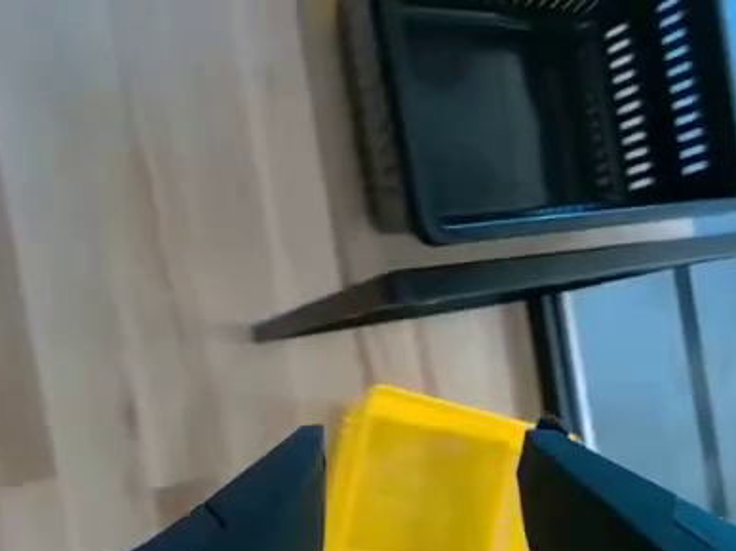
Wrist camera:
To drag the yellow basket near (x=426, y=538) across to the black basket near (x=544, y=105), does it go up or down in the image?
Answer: Up
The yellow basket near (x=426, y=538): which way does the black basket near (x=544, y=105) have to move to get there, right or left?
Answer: Left
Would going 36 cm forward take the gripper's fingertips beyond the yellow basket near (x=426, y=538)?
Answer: Yes
